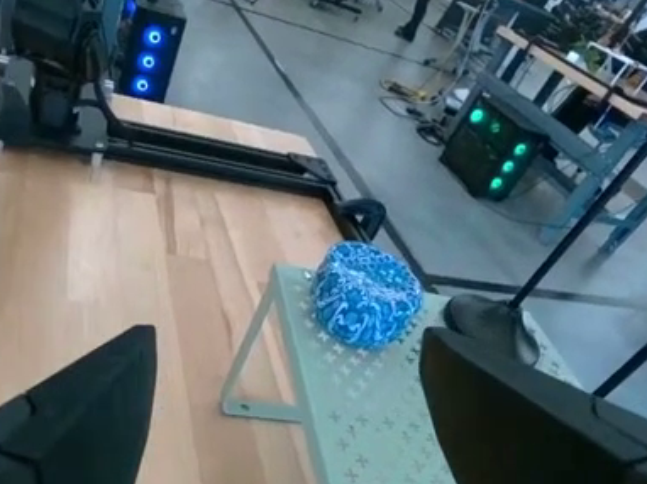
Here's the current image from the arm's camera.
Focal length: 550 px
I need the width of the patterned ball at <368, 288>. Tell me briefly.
roughly 2.3in

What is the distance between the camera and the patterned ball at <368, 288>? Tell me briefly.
Roughly 11.9in from the viewpoint.

